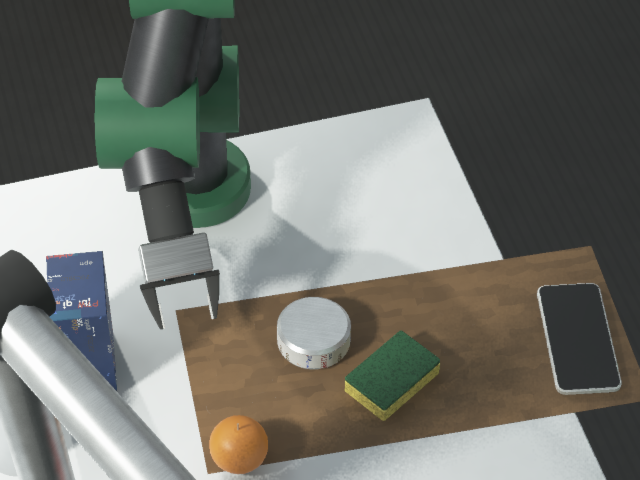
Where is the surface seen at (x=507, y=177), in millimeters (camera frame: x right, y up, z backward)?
(323, 108, -3127)

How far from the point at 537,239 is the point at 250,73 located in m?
0.626

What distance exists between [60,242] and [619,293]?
111.0cm

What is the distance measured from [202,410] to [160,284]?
157mm

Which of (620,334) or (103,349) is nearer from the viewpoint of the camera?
(103,349)

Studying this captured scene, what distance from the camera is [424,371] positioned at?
80.79 inches

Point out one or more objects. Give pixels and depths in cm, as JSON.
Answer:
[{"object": "phone", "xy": [578, 339], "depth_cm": 210.7}, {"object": "box", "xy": [84, 307], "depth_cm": 195.0}]

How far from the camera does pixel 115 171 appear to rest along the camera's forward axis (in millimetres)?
2281

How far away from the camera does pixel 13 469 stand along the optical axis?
197.8cm

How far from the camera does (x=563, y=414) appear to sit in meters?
2.049

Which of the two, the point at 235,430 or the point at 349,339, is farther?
the point at 349,339

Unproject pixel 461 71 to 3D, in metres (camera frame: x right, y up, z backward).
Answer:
(0.257, 0.306, -3.293)

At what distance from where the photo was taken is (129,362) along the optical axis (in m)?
2.090

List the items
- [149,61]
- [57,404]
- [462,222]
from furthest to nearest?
[462,222] > [149,61] > [57,404]

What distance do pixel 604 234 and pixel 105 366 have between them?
49.86 inches

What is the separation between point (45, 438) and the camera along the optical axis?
166.5 centimetres

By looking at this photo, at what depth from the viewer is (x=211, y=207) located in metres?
2.198

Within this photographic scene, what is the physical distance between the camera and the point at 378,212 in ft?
7.354
